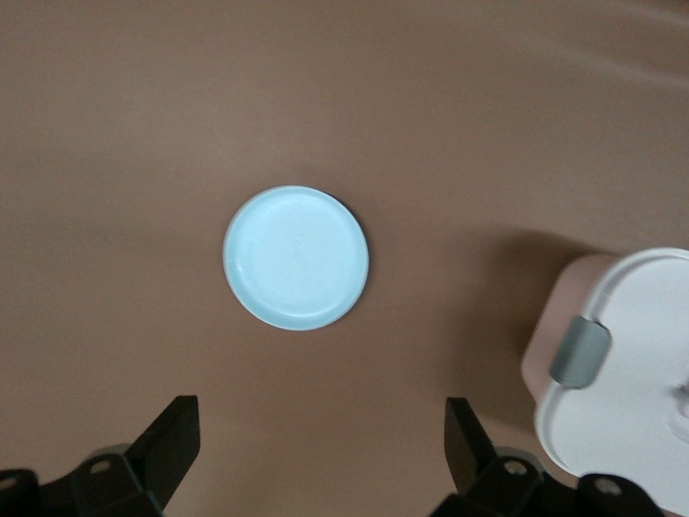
Of the point at (128, 271) and the point at (454, 83), which has the smaller depth? Answer in a sentence.
For the point at (128, 271) versus the point at (454, 83), closer to the camera is the point at (454, 83).
How much extra depth does the point at (258, 84) have over the point at (586, 389) (cm)? Answer in a sentence.
The point at (258, 84) sits deeper in the scene than the point at (586, 389), by 13.1 cm.
Is the point at (352, 183) less than 41 cm out from the lens? Answer yes or no.
No
Let me know the depth of the point at (462, 388). Answer in cm. Answer in a sentence.
The camera sees the point at (462, 388) at a depth of 56.2 cm.
For this image, determine the depth of the point at (115, 16). Answer in cm. Answer in a sentence.
The estimated depth of the point at (115, 16) from the camera is 52.4 cm.
